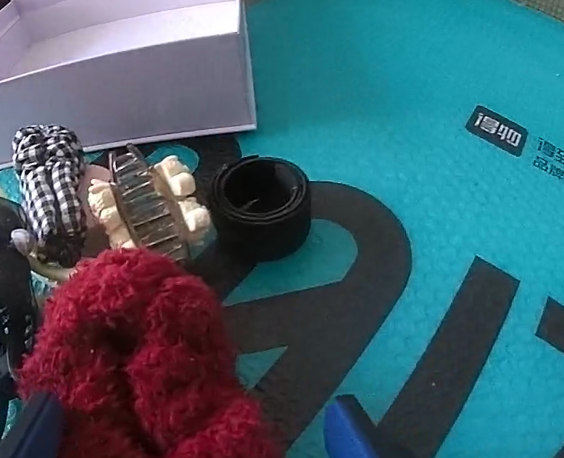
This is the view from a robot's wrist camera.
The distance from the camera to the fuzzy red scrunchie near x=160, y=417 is 0.11 m.
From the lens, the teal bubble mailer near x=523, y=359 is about 0.16 m away.
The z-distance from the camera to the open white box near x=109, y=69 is 0.21 m.
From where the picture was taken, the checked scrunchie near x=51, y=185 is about 0.16 m away.
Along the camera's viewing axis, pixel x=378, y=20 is 0.36 m out.
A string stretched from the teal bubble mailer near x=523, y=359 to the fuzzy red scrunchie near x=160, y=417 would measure 0.14 m.
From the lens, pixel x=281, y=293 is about 0.18 m away.
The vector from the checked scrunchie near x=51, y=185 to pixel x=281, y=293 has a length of 0.11 m.
